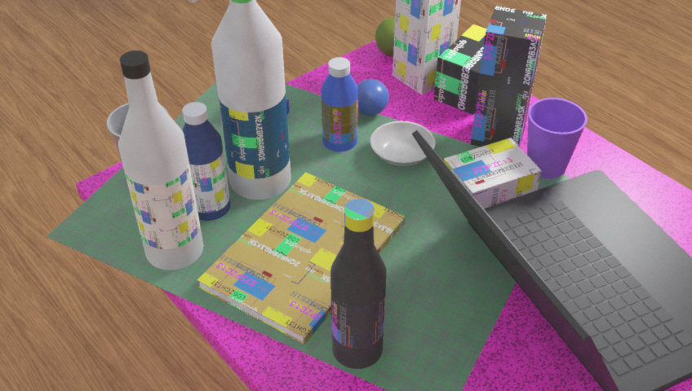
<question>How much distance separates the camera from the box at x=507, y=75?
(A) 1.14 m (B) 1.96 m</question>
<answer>A</answer>
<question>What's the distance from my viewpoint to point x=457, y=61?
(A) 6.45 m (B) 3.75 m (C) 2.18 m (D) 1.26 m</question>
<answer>D</answer>
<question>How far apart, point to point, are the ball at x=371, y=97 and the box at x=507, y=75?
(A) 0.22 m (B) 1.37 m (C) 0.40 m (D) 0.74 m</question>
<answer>A</answer>
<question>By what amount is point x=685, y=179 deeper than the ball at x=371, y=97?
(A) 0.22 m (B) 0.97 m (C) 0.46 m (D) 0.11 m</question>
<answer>B</answer>
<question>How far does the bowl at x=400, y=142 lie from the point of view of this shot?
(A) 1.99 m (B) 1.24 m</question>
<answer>B</answer>
